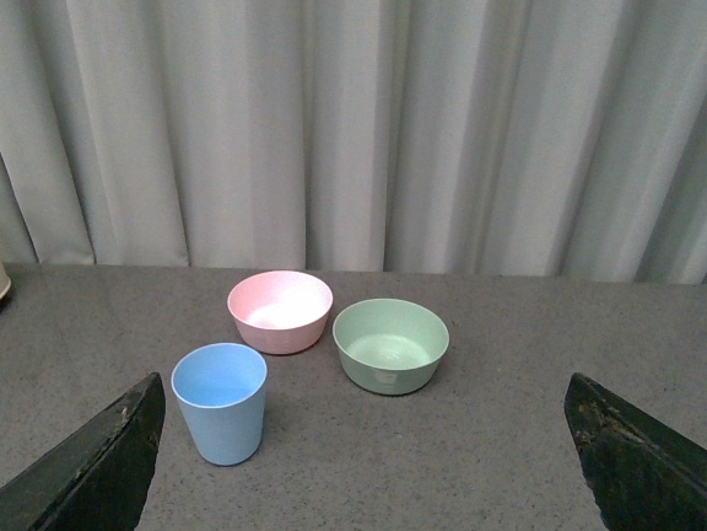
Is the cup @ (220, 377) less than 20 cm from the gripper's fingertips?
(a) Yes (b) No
b
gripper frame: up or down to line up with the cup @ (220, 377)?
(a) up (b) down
b
